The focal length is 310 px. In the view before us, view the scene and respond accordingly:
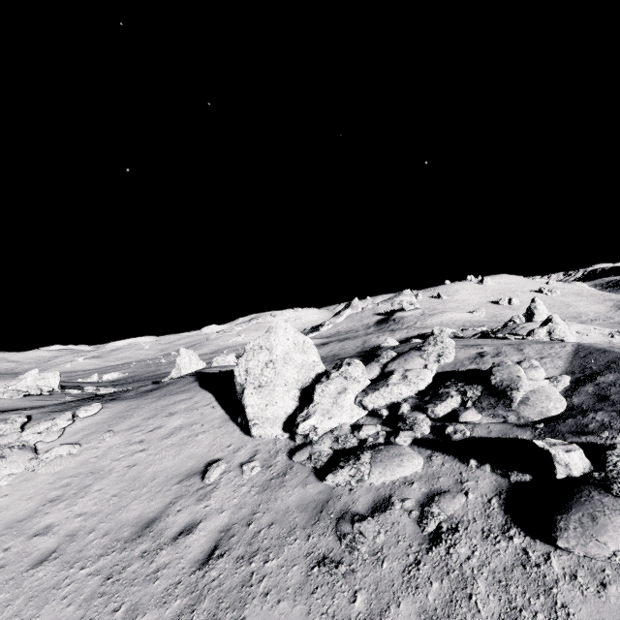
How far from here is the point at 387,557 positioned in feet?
15.4

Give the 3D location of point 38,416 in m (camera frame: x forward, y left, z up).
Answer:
(14.94, 13.09, -5.11)

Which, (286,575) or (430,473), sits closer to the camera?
(286,575)

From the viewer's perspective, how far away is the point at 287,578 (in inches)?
193

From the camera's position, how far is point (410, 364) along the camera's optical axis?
9.95m

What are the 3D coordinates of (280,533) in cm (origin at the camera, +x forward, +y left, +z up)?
(579, 55, -417)

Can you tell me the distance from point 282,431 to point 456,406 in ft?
15.6

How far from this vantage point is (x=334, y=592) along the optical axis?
4457 millimetres

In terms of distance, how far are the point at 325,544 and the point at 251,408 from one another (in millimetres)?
5085

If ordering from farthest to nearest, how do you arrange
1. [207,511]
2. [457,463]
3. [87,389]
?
[87,389]
[207,511]
[457,463]

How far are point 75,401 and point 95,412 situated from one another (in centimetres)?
374

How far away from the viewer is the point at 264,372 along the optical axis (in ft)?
34.8

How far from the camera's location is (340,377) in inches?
372

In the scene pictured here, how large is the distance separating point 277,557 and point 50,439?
12.0 metres

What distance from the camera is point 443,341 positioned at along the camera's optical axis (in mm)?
10781

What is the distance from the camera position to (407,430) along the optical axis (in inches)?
292

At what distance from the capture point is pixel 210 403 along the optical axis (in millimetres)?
12711

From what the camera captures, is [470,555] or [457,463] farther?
[457,463]

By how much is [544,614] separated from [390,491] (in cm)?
259

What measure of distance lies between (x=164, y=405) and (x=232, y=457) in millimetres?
6491

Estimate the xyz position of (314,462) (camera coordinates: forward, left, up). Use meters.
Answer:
(7.39, -0.10, -3.64)

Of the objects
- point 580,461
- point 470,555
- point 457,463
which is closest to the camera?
point 470,555

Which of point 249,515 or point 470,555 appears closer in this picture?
point 470,555
